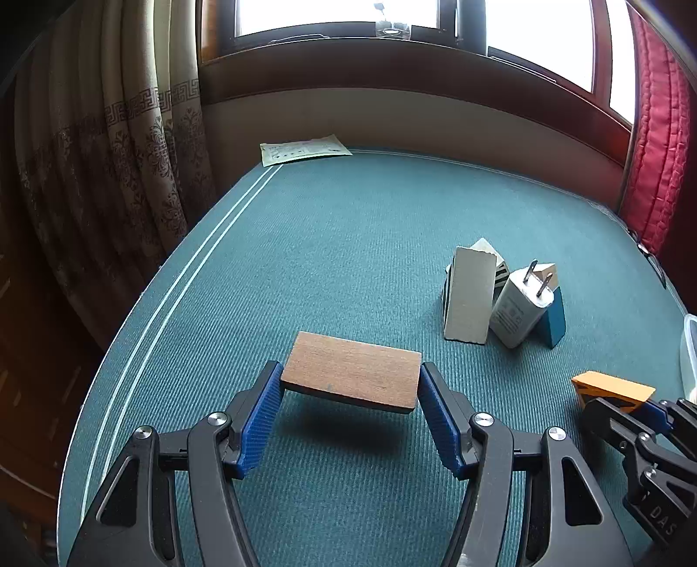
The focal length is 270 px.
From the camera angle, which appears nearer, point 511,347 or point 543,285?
point 543,285

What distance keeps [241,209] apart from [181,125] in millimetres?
400

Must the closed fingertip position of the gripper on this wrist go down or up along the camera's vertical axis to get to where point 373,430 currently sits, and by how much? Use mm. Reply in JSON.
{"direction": "down", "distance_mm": 33}

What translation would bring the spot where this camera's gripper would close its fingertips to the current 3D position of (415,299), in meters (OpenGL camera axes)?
(0.047, 0.031, -0.054)

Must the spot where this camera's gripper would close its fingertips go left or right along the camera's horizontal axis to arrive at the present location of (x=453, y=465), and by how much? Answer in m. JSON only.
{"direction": "right", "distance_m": 0.032}

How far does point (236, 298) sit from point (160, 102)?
1.755 ft

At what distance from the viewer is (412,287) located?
0.19 m

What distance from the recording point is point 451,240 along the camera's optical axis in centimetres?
23.8

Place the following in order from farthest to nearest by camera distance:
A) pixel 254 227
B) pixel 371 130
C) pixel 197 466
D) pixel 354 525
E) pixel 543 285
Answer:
1. pixel 371 130
2. pixel 254 227
3. pixel 543 285
4. pixel 354 525
5. pixel 197 466

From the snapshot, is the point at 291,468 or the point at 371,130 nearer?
the point at 291,468

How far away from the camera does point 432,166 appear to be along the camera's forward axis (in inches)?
15.29

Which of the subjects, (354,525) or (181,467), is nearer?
(181,467)

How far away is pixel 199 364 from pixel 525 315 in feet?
0.66

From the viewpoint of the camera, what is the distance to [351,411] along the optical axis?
0.425 ft

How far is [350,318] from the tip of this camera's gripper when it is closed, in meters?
0.05

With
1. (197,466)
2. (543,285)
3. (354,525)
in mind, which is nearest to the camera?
(197,466)

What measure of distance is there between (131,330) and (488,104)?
652 millimetres

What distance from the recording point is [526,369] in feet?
0.47

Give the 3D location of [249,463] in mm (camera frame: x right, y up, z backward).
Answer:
(-31, -53, -67)

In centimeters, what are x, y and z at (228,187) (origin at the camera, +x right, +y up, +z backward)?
(-29.7, 26.4, -57.5)

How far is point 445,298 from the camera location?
175mm

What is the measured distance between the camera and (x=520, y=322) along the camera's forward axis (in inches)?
5.50

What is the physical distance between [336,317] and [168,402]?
0.12m

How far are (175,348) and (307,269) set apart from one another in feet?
0.38

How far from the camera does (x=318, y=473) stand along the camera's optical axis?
0.11m

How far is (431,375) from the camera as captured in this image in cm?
10.6

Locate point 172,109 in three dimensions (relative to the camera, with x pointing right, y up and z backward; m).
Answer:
(-0.383, 0.401, -0.380)
